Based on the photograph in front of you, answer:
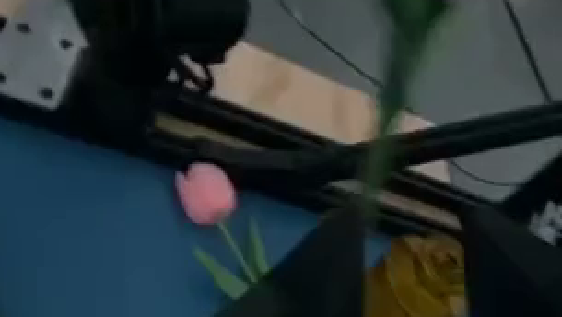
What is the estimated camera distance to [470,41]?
3003 mm

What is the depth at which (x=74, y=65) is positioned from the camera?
456 millimetres

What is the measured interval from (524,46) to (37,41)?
10.993 ft

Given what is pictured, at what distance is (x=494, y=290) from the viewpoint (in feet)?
0.278

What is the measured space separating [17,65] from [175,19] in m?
0.140

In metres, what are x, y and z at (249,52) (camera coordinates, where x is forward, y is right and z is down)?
(0.608, -0.030, -0.107)

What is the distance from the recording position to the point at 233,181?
48.4cm

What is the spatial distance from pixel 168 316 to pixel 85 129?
0.145 meters

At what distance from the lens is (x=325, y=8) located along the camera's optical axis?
2.495 meters

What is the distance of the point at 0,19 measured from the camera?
0.458m

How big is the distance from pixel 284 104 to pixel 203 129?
111 millimetres

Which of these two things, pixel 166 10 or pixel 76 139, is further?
pixel 76 139

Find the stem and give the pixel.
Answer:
[395, 83]

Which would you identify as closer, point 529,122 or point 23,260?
point 23,260

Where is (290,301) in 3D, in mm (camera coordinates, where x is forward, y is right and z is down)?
(70, 1, 16)

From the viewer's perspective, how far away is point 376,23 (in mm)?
2631

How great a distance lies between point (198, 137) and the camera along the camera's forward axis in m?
0.481
